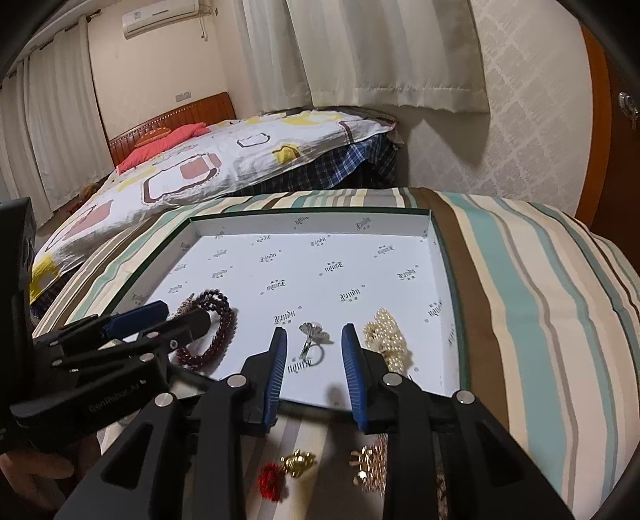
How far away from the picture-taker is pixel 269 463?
11.1 centimetres

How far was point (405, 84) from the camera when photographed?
0.61 metres

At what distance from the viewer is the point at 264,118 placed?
4.171 ft

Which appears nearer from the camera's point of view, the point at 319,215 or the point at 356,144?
the point at 319,215

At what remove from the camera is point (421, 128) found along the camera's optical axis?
2.329 ft

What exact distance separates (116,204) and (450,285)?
33.45 inches

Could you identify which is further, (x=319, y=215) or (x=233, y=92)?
(x=233, y=92)

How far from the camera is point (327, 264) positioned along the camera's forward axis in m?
0.25

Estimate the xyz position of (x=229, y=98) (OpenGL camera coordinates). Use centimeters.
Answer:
(-91.5, 192.7, -206.9)

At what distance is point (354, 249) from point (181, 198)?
21.12 inches

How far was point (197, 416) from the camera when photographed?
0.06 m

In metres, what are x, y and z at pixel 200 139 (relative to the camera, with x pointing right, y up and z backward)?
(-0.729, 0.876, -1.299)

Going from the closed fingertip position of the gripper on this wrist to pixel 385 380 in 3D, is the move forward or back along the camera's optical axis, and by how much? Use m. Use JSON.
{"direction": "back", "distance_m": 0.053}

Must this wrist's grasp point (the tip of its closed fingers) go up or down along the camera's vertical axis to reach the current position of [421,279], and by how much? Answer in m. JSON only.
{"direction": "up", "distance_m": 0.032}

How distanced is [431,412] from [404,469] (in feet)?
0.09

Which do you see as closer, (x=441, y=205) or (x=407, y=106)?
(x=441, y=205)

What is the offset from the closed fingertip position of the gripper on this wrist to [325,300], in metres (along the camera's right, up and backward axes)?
(0.010, 0.013, -0.085)

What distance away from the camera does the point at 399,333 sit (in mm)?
155

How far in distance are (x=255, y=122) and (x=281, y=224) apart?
4.313 ft

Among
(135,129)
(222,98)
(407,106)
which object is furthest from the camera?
(222,98)

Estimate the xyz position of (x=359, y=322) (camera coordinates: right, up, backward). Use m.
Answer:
(0.037, -0.039, -0.191)

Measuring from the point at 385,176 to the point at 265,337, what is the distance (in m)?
0.92

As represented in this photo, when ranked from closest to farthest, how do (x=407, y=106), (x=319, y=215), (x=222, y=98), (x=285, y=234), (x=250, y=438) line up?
1. (x=250, y=438)
2. (x=319, y=215)
3. (x=285, y=234)
4. (x=407, y=106)
5. (x=222, y=98)

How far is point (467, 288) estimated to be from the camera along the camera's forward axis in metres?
0.19

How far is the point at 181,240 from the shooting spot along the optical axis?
0.32 meters

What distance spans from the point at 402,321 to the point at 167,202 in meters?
0.64

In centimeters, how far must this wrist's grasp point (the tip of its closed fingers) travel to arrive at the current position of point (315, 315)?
7.5
